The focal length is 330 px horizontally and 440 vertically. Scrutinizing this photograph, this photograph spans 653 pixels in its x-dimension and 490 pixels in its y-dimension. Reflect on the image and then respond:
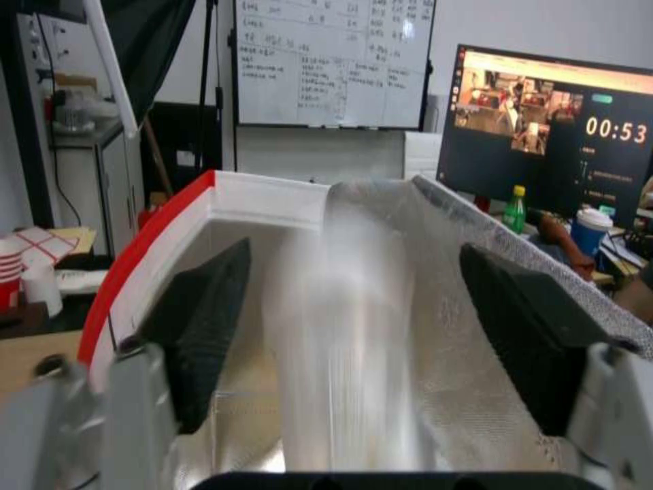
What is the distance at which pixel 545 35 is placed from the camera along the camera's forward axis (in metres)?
2.806

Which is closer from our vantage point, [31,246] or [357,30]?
[31,246]

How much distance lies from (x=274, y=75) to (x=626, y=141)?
6.140 feet

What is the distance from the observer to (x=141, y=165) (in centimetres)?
235.2

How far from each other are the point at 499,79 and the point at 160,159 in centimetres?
216.1

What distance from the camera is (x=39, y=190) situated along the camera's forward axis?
103.0 cm

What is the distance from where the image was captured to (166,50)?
103.3cm

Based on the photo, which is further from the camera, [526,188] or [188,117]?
[188,117]

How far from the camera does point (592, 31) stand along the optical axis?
2911mm

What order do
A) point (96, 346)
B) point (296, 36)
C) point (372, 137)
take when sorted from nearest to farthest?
point (96, 346) < point (296, 36) < point (372, 137)

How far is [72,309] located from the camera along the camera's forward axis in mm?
902

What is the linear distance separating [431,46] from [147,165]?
2254mm

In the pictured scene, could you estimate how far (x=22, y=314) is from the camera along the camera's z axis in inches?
31.65

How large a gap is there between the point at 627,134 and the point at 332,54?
175.4 cm

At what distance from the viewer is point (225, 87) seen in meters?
2.248

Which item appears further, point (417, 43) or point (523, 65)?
point (417, 43)

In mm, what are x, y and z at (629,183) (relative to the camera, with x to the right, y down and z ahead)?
(933, -146, 1007)

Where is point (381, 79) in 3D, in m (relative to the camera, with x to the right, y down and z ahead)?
(0.409, -0.943, 2.484)

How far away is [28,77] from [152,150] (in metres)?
1.406

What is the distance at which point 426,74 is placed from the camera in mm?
2592

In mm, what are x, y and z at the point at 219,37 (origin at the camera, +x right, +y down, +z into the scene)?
(-702, -1016, 2118)

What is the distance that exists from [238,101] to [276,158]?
0.497 m

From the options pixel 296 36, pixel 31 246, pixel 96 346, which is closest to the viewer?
pixel 96 346
